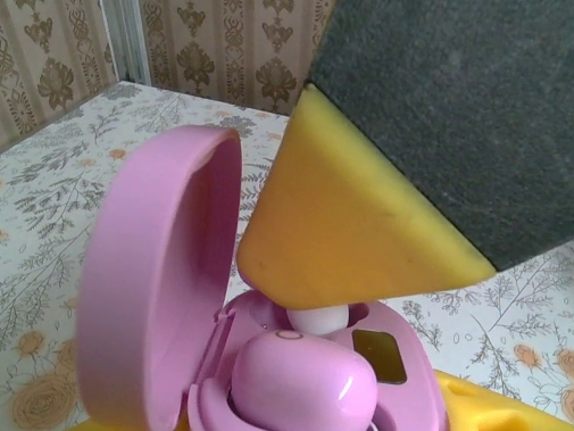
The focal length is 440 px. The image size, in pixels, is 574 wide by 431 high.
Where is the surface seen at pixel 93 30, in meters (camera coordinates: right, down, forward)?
(-0.295, -0.283, 0.698)

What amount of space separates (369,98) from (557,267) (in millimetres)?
474

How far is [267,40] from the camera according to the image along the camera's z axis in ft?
2.21

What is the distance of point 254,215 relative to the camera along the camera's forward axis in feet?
0.23

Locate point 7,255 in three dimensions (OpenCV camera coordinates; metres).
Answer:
(-0.261, 0.037, 0.421)

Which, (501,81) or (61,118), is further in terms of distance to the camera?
(61,118)

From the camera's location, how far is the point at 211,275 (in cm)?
9.2

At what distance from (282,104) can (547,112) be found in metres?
0.70

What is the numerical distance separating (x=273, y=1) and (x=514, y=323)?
0.52 m

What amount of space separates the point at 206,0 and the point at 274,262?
0.69 m

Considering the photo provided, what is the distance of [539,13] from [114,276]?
0.177 ft

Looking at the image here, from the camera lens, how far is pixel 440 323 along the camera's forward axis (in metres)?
0.38

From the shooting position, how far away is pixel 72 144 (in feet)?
1.88

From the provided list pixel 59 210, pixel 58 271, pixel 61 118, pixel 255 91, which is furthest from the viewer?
pixel 255 91

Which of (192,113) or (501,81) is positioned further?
(192,113)

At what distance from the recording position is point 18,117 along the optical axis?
61.0 cm

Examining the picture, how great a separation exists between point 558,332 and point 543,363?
0.04 m

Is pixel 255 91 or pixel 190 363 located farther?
pixel 255 91

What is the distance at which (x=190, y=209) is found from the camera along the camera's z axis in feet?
0.26

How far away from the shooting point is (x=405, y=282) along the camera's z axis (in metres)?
0.06

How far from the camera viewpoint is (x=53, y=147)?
0.57 meters

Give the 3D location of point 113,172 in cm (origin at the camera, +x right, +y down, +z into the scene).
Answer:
(-20.4, -5.0, 53.2)

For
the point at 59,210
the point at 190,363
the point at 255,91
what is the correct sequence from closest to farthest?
1. the point at 190,363
2. the point at 59,210
3. the point at 255,91
